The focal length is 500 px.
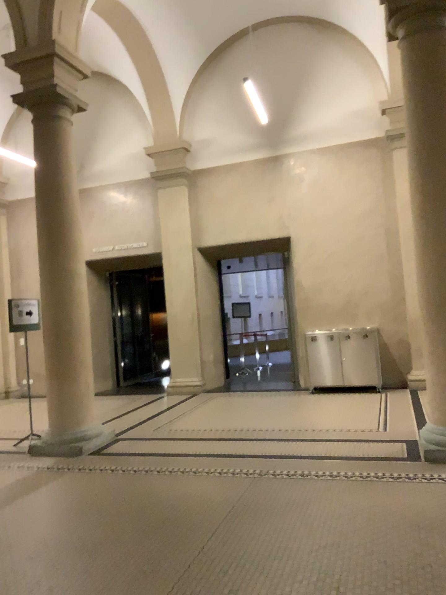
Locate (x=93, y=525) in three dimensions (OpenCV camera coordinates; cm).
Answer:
(-92, 168, 356)

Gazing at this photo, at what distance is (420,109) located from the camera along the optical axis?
4.63m

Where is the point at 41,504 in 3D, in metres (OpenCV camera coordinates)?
(-1.46, 1.73, 4.04)

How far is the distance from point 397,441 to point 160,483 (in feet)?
7.50

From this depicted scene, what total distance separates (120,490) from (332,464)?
1861 mm

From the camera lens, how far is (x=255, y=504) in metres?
3.68

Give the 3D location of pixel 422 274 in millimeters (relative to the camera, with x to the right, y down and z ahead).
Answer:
(1943, -162, 4812)

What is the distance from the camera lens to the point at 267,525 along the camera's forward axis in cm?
332

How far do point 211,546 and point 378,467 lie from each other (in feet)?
6.12

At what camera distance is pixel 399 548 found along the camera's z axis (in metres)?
2.92

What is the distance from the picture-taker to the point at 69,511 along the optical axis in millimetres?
3854

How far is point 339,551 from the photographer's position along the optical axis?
9.59ft

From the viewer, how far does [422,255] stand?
15.6 ft

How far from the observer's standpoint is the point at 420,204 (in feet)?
15.3

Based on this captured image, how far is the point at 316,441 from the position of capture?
4.98m
